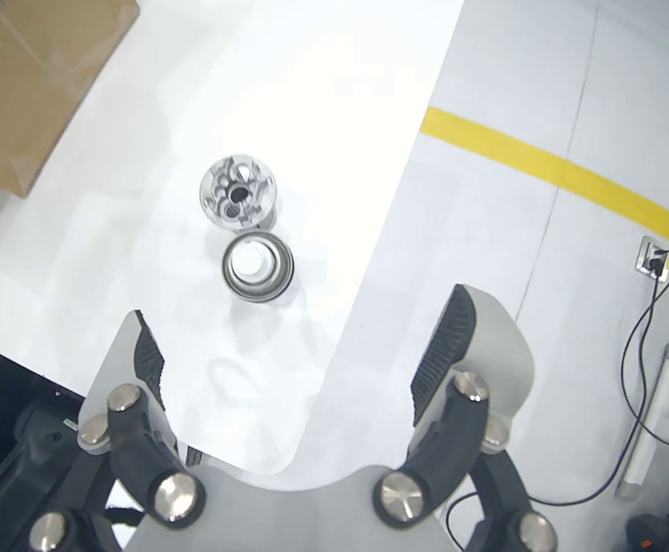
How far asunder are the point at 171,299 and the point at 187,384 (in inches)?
3.12

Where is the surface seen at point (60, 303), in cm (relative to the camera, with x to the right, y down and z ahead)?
(-26.6, 2.9, 26.5)

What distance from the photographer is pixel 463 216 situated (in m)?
0.97

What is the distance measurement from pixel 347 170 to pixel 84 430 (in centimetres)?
27.2

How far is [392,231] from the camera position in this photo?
3.111 feet

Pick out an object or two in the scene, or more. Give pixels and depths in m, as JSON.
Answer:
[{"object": "small spray can", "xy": [258, 264], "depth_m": 0.169}, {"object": "round metal fitting", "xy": [238, 191], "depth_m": 0.227}]

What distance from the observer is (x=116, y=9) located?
0.26 m

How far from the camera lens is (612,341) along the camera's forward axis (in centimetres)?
94.7

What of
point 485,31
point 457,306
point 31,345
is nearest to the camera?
point 457,306

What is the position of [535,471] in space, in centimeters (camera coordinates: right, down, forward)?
(56.0, 54.8, 86.0)

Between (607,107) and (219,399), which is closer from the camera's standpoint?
(219,399)

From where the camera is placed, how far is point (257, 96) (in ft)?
0.96

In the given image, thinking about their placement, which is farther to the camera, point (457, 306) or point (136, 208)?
point (136, 208)

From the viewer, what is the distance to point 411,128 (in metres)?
0.30

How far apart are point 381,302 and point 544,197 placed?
2.066 feet

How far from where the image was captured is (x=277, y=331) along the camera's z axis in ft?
0.90

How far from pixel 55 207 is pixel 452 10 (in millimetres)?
462

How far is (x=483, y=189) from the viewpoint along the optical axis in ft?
3.22
